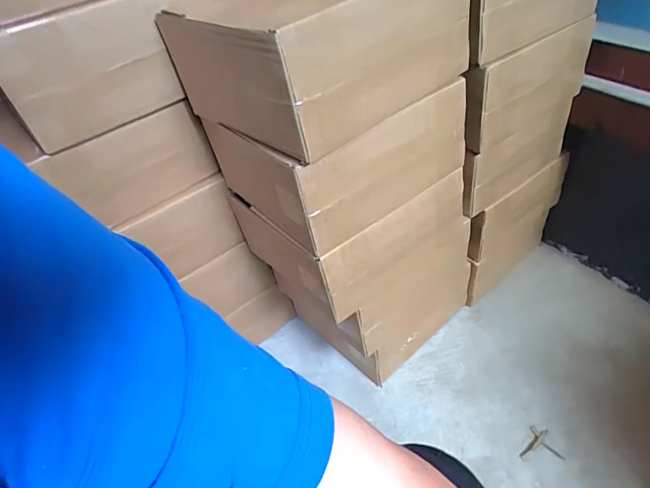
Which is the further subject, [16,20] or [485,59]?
[485,59]

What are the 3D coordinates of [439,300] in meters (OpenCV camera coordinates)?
(0.206, 0.101, 0.795)

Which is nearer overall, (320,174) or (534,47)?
(320,174)

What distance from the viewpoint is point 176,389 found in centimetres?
18.2

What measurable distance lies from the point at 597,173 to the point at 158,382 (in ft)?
2.78

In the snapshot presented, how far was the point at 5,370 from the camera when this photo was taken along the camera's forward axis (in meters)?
0.16

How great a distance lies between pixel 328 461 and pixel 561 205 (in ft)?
2.80

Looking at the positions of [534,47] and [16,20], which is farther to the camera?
[534,47]

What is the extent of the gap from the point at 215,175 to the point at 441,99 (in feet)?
1.11

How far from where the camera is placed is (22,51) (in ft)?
1.60

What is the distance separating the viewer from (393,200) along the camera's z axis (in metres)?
0.55

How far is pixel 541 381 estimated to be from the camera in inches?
30.31

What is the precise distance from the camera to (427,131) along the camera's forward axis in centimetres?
52.5

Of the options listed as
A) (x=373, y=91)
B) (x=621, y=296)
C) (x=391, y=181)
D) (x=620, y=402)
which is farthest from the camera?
(x=621, y=296)

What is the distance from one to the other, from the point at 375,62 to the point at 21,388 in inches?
14.51

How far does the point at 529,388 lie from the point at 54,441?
0.77 m

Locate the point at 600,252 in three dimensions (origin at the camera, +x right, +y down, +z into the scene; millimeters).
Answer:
(548, 17, 866)

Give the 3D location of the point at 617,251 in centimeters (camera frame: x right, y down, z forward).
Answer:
(56.3, 1.3, 83.7)

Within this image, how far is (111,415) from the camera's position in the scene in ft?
0.56

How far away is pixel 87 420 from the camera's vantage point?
0.17 m

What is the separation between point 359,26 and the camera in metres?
0.38

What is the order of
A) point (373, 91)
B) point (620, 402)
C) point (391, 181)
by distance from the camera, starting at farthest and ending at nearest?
point (620, 402)
point (391, 181)
point (373, 91)

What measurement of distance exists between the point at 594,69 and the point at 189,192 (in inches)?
25.70
